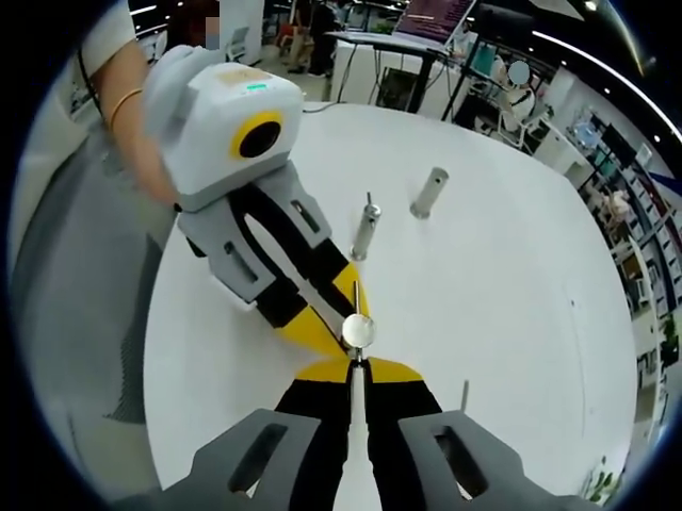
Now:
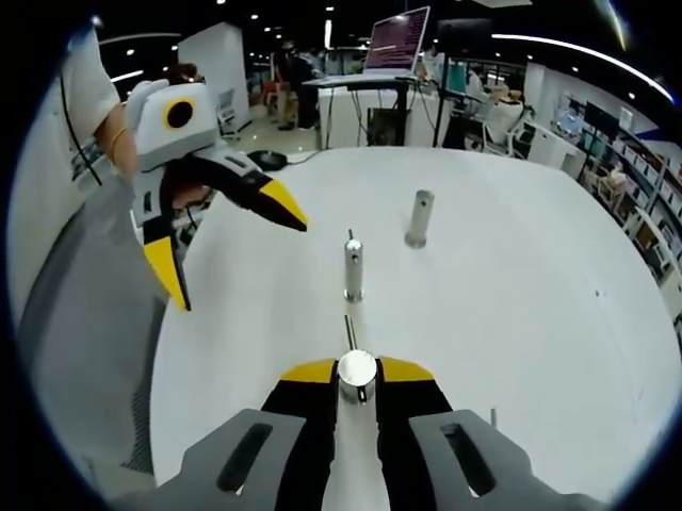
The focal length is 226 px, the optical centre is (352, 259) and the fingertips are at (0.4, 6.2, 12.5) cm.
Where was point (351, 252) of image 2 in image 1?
[369, 216]
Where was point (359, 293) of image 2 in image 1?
[364, 252]
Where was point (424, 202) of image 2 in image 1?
[438, 180]
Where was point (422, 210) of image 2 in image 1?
[434, 186]
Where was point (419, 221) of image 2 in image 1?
[428, 195]
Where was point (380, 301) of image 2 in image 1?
[381, 263]
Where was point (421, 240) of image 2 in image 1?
[425, 211]
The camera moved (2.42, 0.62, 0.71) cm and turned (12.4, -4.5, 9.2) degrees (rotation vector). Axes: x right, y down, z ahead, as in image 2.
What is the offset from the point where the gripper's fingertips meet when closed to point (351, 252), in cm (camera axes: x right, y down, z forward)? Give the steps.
In image 1: (369, 216)
Lens distortion: small
With the camera's turn undone = (369, 216) rotated by (-12.4, 4.5, -9.2) degrees = (383, 262)
Disparity in x = 383 - 351 = 32 px
Pixels from centre = 383 - 352 = 31 px
Depth = (focal length × move right - pixels from centre × move ahead) / disparity = (226 × 2.42 - 31 × 0.71) / 32 = (546.92 - 22.01) / 32 = 524.91 / 32 = 16.4 cm
Right of the camera = (x - centre x) × depth / focal length = (351 - 352) × 16.4 / 226 = -0.1 cm
Down from the camera = (y - centre y) × depth / focal length = (252 - 259) × 16.4 / 226 = -0.5 cm
Offset = (right, down, depth) - fingertips = (-0.1, -0.5, 16.4) - (0.4, 6.2, 12.5) = (-0.5, -6.7, 3.9) cm
Would the fingertips close on that exact spot? no
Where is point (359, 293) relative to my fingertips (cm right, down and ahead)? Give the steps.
In image 1: (364, 252)
Lens distortion: small
With the camera's turn undone = (364, 252) rotated by (-12.4, 4.5, -9.2) degrees = (385, 298)
Disparity in x = 385 - 359 = 26 px
Pixels from centre = 385 - 352 = 33 px
Depth = (focal length × move right - pixels from centre × move ahead) / disparity = (226 × 2.42 - 33 × 0.71) / 26 = (546.92 - 23.43) / 26 = 523.49 / 26 = 20.1 cm
Right of the camera = (x - centre x) × depth / focal length = (359 - 352) × 20.1 / 226 = 0.6 cm
Down from the camera = (y - centre y) × depth / focal length = (293 - 259) × 20.1 / 226 = 3.0 cm
Offset = (right, down, depth) - fingertips = (0.6, 3.0, 20.1) - (0.4, 6.2, 12.5) = (0.2, -3.2, 7.6) cm
Would the fingertips close on that exact spot? no
